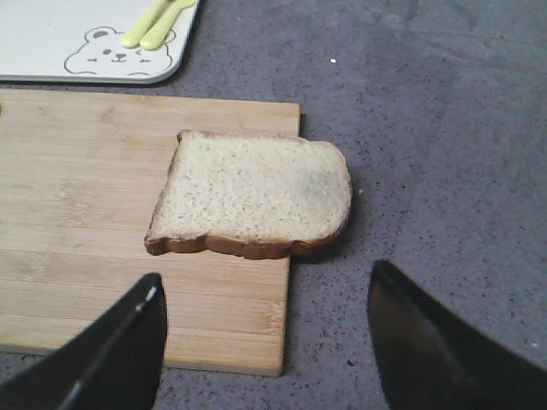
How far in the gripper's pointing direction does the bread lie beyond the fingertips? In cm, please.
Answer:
20.2
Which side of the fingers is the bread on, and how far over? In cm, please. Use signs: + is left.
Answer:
1.5
